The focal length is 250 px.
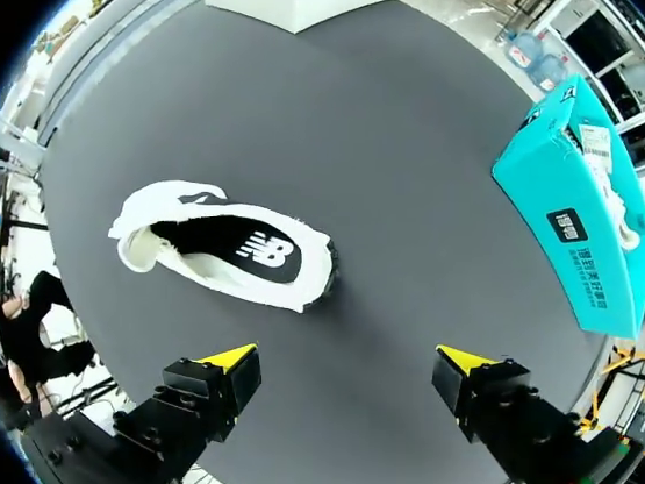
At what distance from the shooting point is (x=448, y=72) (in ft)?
1.03

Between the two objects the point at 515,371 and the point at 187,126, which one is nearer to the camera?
the point at 515,371

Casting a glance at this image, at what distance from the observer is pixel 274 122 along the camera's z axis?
0.30 meters

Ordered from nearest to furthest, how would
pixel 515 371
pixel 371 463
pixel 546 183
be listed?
1. pixel 515 371
2. pixel 546 183
3. pixel 371 463

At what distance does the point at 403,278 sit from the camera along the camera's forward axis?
28.0cm

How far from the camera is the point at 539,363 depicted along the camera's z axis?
0.26m

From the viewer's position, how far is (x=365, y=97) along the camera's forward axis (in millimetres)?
307

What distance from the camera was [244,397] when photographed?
0.09 m

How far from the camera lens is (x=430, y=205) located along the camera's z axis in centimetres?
28.9

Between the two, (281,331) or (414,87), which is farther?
(414,87)

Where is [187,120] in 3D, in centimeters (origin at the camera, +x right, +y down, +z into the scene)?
(-21.5, -19.3, 30.8)

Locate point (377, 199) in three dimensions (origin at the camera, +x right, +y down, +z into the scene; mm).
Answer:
(66, -52, 290)

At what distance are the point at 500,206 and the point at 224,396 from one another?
38.4cm

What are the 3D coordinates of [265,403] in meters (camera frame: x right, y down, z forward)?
(-0.081, 0.208, 0.265)

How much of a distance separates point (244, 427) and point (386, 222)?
1.128 ft

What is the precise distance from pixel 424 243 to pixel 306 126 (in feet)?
0.71

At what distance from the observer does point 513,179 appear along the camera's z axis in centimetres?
25.8

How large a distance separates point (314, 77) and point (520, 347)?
52.8 cm

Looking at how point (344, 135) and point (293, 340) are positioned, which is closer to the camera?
point (293, 340)

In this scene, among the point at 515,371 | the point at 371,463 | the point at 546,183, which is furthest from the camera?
the point at 371,463

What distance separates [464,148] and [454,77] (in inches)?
6.29

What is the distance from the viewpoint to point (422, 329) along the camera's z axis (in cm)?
27.2

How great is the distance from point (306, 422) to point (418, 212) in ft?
1.04
